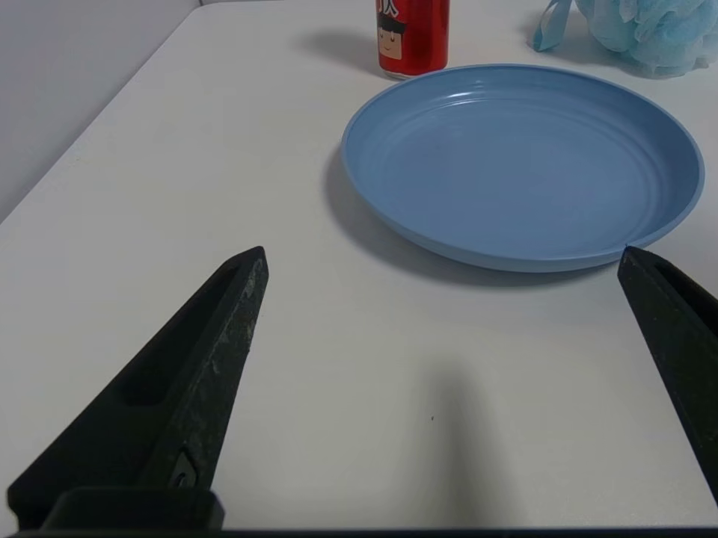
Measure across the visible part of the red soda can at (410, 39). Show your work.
Physical size ≈ 5.5 cm
Edge pixels: (377, 39), (448, 39)
Size in pixels = 448 − 377 = 71 px
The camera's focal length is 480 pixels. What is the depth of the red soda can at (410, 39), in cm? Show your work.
Distance from the camera = focal length × physical size ÷ size in pixels = 480 × 5.5 ÷ 71 = 37.2 cm
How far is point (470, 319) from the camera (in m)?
0.219
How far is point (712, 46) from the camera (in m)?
0.373
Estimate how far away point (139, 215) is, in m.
0.283
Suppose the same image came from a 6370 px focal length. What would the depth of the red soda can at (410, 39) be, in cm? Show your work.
Distance from the camera = focal length × physical size ÷ size in pixels = 6370 × 5.5 ÷ 71 = 493.5 cm
